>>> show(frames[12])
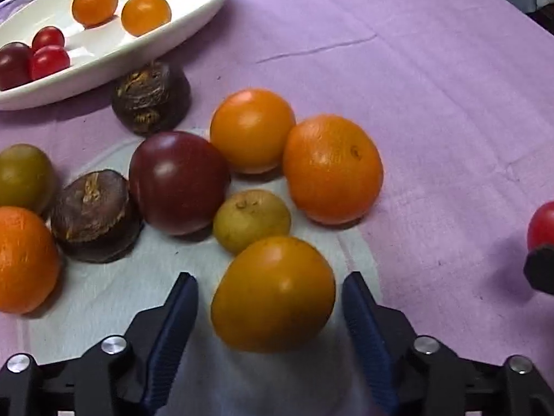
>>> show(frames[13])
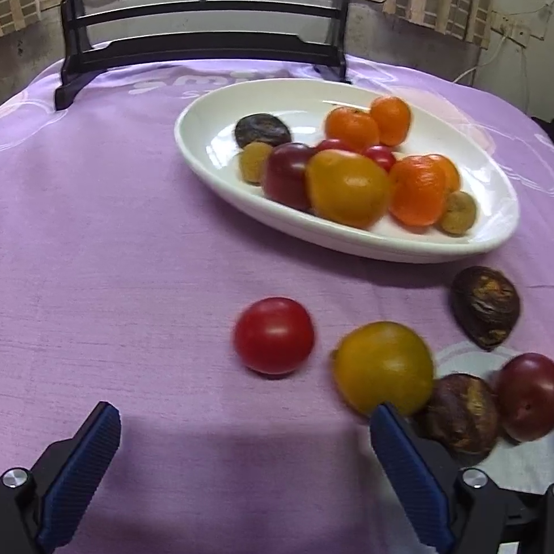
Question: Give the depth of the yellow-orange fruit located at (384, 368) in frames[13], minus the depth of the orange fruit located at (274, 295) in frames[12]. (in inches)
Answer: 1.0 in.

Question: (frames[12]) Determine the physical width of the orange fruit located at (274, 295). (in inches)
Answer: About 1.4 in.

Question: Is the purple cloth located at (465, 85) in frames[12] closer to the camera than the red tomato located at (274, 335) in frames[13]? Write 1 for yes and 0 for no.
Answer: 0

